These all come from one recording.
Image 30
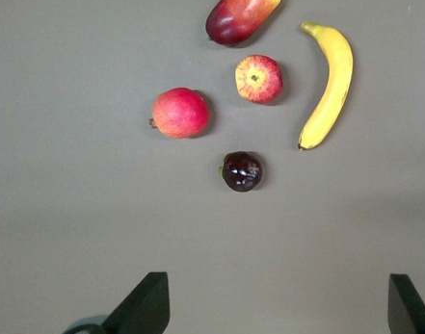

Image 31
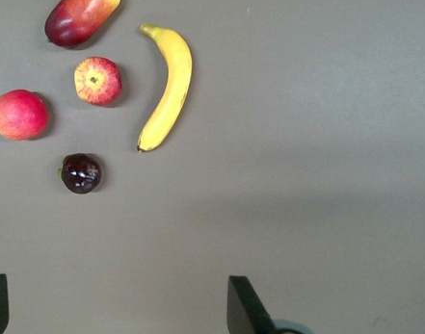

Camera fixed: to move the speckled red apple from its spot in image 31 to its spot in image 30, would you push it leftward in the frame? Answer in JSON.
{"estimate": "no"}
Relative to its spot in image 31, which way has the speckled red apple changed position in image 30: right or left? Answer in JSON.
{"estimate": "right"}
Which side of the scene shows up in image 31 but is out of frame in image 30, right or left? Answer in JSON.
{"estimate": "right"}
